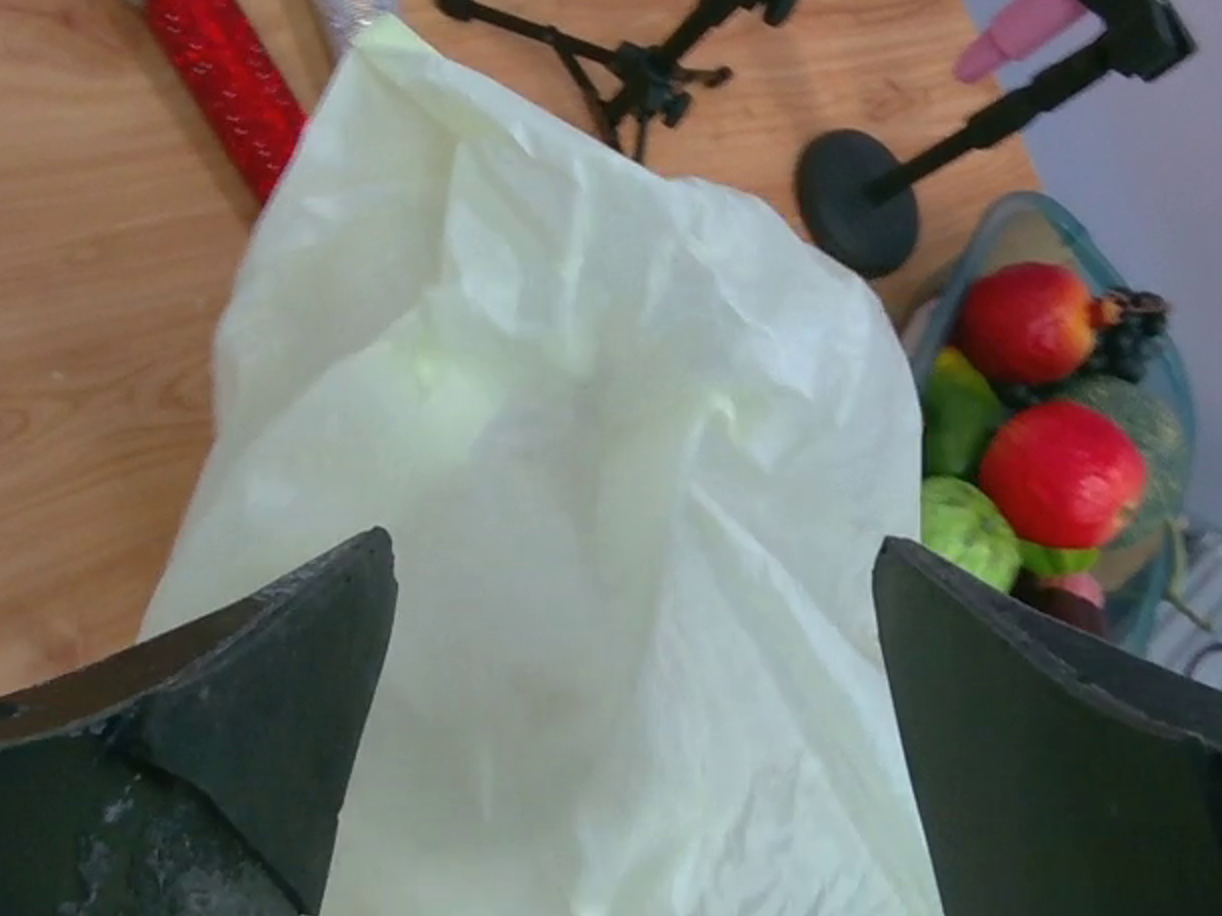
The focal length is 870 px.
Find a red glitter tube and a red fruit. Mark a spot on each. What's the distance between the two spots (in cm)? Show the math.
Red glitter tube: at (193, 13), depth ≈ 37.3 cm
Red fruit: at (1065, 473), depth ≈ 43.4 cm
Offset in the image plane ≈ 45.6 cm
Depth offset = 43.4 - 37.3 = 6.1 cm
Straight-line distance = √(offset in the image plane² + depth offset²) = √(45.6² + 6.1²) = 46.0 cm
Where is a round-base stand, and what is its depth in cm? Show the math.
Pixel: (865, 233)
Opposite edges: (822, 135), (890, 271)
Apparent size = √((890 - 822)² + (271 - 135)²) = 152 px
Real size ≈ 10.6 cm
Distance from the camera = focal length · real size / apparent size = 870 · 10.6 / 152 = 60.7 cm
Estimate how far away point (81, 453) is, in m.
0.355
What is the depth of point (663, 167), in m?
0.539
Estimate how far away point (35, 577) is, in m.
0.339
